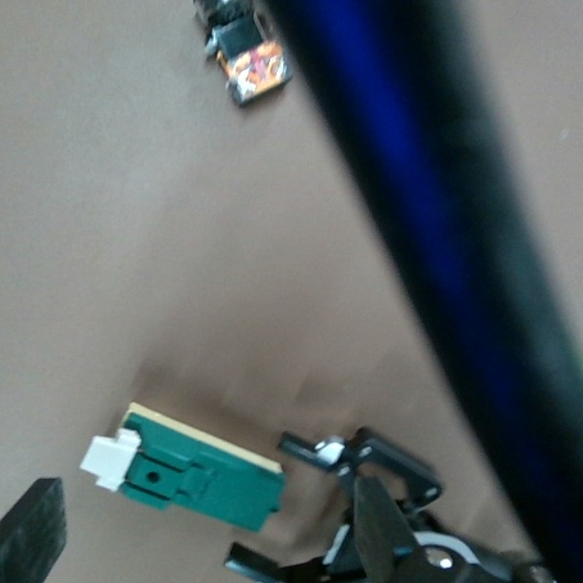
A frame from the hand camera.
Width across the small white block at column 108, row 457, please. 3 cm
